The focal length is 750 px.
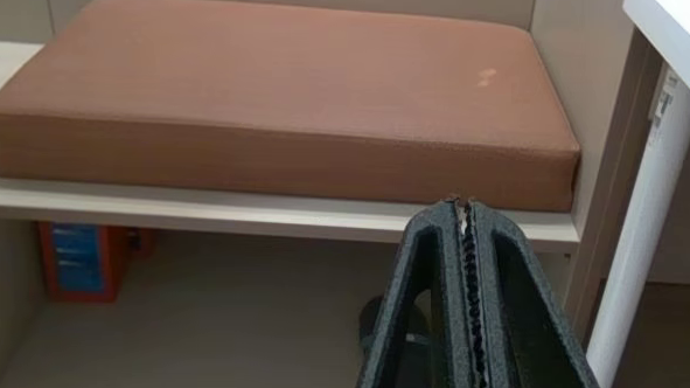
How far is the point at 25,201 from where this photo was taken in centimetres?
85.0

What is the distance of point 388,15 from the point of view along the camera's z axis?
1181mm

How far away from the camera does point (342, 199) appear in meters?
0.880

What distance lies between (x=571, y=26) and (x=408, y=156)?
11.18 inches

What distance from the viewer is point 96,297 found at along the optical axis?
1.230 m

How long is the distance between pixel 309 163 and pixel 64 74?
32.1 centimetres

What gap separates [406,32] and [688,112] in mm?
536

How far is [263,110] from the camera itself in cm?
87.9

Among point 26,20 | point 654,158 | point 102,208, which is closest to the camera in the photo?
point 654,158

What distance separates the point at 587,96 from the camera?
0.844 meters

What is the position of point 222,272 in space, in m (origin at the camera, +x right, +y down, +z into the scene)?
(-0.209, 0.139, 1.293)

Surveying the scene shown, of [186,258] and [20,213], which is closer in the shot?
[20,213]

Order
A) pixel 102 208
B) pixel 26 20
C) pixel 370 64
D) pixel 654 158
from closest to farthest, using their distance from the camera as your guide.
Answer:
1. pixel 654 158
2. pixel 102 208
3. pixel 370 64
4. pixel 26 20

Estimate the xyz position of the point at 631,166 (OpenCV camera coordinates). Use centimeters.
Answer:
(30.2, -2.8, 77.8)

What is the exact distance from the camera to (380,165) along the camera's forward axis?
85.8 centimetres

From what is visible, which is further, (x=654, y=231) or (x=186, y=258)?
(x=186, y=258)

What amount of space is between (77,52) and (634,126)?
0.684m

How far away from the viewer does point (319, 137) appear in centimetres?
84.5

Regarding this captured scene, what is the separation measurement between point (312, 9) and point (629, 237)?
63.7 cm

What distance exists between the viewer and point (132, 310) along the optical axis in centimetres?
121.0

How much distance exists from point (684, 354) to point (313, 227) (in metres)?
0.798

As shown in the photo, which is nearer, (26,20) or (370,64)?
(370,64)

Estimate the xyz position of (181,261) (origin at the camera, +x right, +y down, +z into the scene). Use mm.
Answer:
(-284, 121, 1318)
